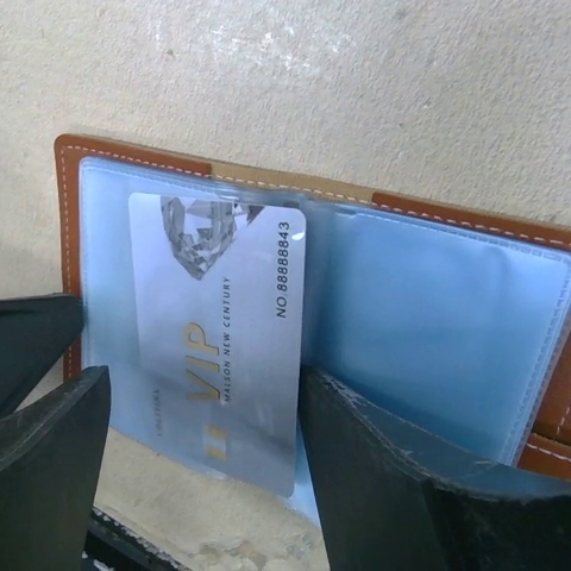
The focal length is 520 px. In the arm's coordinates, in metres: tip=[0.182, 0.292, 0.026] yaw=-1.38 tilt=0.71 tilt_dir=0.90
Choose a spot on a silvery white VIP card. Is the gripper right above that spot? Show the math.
Silvery white VIP card: at (219, 250)
Spot straight below the gripper: (209, 378)
Error right in the picture ≈ 0.005 m
Error up in the picture ≈ 0.040 m
Picture right, in the arm's axes = (cos(yaw), sin(yaw)) = (cos(-1.38), sin(-1.38)) = (0.190, -0.982)
Picture up, in the arm's axes = (-sin(yaw), cos(yaw)) = (0.982, 0.190)
Move = error right × picture right + error up × picture up = 0.005 × (0.190, -0.982) + 0.040 × (0.982, 0.190) = (0.040, 0.003) m
Goal = tip + move = (0.182, 0.292) + (0.040, 0.003) = (0.222, 0.295) m
Distance to move = √(0.040² + 0.003²) = 0.040 m
Lined up (within 0.02 m)? 0.040 ≥ 0.02, so no
